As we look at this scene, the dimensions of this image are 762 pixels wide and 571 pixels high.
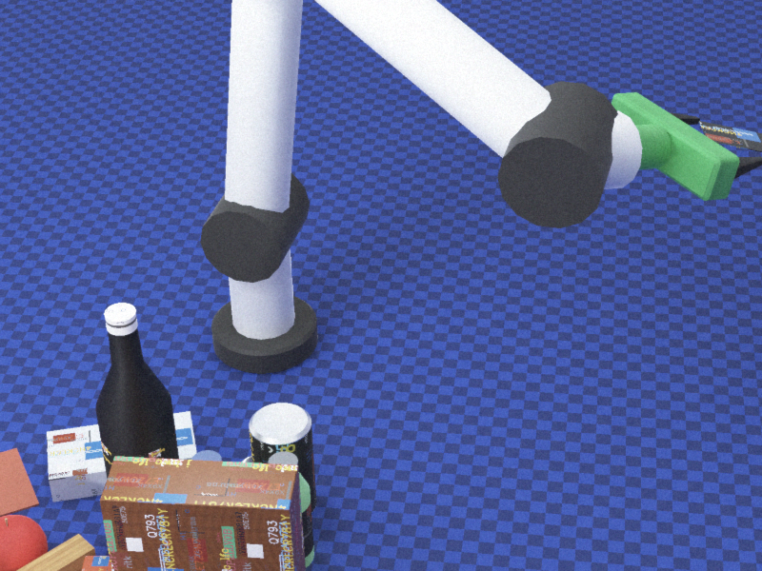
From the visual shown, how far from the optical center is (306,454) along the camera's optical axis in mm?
1691

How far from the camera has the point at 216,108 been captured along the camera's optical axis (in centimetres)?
247.2

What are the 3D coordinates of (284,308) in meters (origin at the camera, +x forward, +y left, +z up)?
(1.933, 0.116, -0.028)

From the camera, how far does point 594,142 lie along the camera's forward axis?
147.7 cm

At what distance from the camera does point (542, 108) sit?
4.933 ft

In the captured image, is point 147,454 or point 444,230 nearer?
point 147,454

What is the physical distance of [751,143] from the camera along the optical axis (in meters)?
1.66

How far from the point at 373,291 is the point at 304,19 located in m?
0.79

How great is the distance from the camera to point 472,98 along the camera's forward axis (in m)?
1.52

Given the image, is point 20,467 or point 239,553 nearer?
point 239,553

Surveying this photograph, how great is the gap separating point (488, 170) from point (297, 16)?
2.174 feet

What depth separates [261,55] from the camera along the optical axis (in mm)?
1710

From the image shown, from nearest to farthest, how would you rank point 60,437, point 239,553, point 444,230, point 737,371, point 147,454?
point 239,553
point 147,454
point 60,437
point 737,371
point 444,230

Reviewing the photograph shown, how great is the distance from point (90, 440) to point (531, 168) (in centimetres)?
63.0

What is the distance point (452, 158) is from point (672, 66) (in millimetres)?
447

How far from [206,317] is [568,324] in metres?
0.46

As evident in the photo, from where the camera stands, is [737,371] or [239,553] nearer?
[239,553]

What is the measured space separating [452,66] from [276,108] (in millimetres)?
289

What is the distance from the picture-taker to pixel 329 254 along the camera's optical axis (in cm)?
214.8

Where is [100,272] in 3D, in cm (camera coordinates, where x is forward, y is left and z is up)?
(212.6, 37.1, 1.7)

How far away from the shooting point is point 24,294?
2.09 metres

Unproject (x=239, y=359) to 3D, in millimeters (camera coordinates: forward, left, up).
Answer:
(1935, 170, -89)

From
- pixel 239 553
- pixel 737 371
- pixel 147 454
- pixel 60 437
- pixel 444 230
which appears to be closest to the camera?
pixel 239 553
